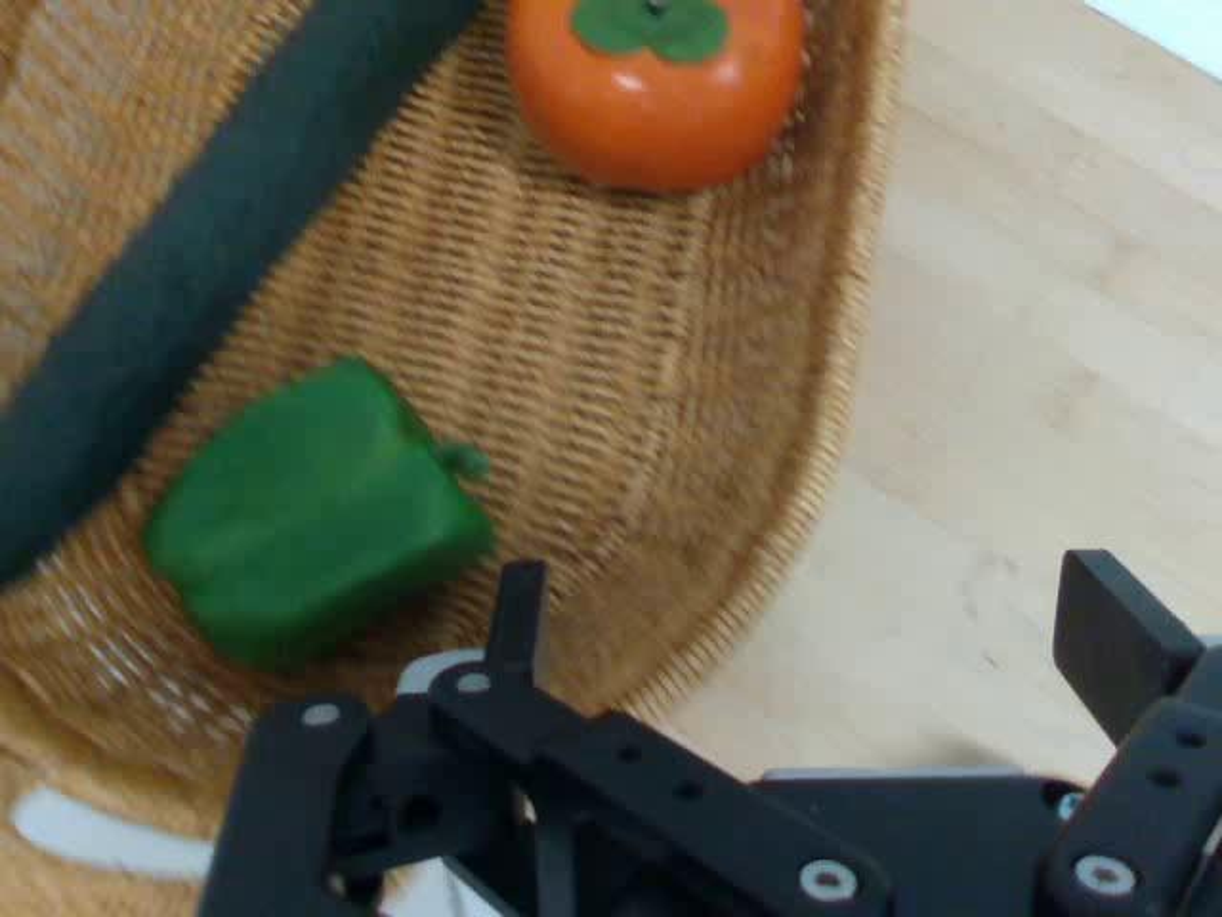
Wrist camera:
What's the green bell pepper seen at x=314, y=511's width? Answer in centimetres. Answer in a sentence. The green bell pepper seen at x=314, y=511 has a width of 8 centimetres.
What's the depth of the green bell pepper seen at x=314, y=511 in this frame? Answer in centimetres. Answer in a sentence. From where the picture was taken, the green bell pepper seen at x=314, y=511 is about 29 centimetres away.
